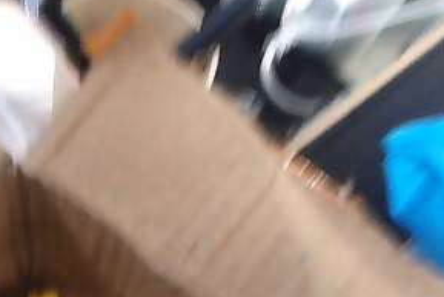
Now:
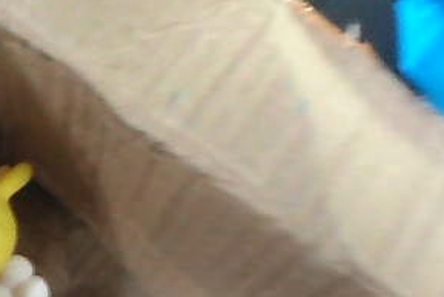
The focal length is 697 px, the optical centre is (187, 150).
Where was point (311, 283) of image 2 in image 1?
out of view
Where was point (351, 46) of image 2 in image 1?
[342, 208]
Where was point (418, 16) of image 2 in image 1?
[404, 169]
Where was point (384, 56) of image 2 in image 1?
[375, 203]
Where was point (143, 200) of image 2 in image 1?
out of view
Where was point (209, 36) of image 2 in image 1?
[223, 195]
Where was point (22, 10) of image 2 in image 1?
[67, 175]
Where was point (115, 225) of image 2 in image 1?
out of view
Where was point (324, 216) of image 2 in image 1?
out of view
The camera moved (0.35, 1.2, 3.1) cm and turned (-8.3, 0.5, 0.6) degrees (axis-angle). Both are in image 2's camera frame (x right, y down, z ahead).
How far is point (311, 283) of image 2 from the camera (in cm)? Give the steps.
In image 1: out of view, so can't triangulate
Depth by eye ≈ 17.4 cm
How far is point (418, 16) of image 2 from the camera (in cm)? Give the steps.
In image 1: (404, 169)
Lens distortion: small
Corrected for the turn = (404, 169) rotated by (8.3, -0.5, -0.6) degrees = (398, 65)
Parallax in y = 65 - 16 = 49 px
Pixels from centre = 65 - 150 = -85 px
Depth = (focal length · move down - pixels from centre · move ahead) / parallax = (697 · 1.2 - (-85) · 3.1) / 49 = (836.4 - (-263.5)) / 49 = 1099.9 / 49 = 22.4 cm
